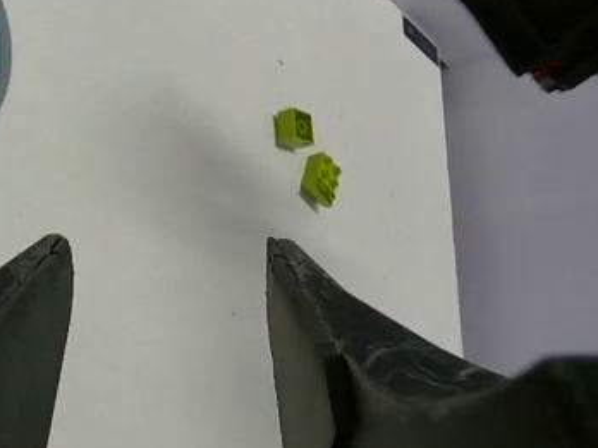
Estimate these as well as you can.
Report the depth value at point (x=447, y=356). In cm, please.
8.7 cm
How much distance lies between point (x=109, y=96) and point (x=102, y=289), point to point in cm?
14.3 cm
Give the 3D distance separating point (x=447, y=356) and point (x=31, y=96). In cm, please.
40.3 cm
